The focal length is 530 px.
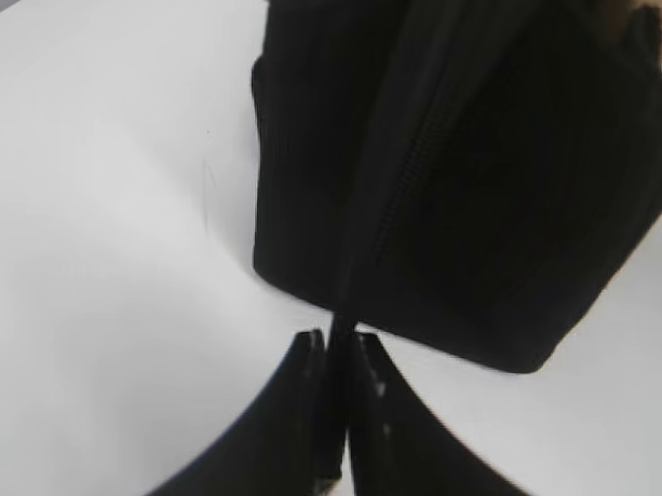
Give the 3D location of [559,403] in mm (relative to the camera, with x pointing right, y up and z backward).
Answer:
(99, -67, -233)

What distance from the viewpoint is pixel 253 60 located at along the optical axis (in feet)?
1.019

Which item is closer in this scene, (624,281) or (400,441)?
(400,441)

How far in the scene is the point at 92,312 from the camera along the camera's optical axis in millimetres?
253

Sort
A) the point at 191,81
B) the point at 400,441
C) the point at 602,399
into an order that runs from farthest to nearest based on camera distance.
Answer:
the point at 191,81
the point at 602,399
the point at 400,441

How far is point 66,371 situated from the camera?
0.244 m

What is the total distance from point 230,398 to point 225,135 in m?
0.141

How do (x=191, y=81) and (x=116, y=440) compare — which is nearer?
(x=116, y=440)

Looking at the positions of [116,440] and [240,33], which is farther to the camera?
[240,33]

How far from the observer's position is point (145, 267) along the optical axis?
26.0cm

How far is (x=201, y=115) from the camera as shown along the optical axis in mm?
296

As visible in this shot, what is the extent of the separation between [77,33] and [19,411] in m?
0.214

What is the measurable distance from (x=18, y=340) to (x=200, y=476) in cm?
22.3

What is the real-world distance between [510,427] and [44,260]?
23.1 centimetres

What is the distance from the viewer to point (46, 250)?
26.4 centimetres

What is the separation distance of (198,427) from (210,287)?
63 mm

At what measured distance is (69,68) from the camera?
30.4 centimetres

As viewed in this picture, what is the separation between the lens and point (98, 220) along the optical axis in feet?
0.884

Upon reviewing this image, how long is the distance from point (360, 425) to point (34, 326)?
0.220 metres

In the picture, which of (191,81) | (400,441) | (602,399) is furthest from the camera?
(191,81)

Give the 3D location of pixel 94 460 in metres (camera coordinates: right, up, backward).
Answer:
(-0.101, -0.091, -0.230)

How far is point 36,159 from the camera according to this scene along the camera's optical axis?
0.928 ft

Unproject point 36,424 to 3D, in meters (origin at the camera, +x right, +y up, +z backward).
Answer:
(-0.129, -0.077, -0.236)
